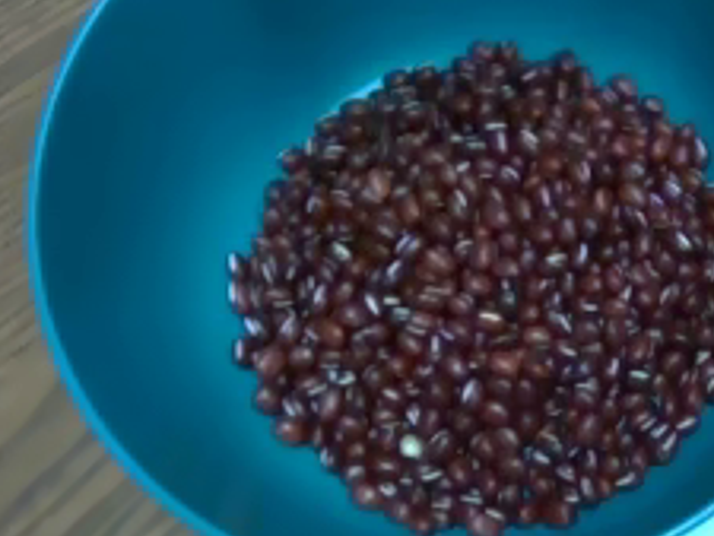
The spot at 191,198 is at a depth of 0.265 meters.
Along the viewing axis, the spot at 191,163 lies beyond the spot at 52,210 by 0.040 meters.
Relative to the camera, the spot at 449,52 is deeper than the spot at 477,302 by 0.042 meters.
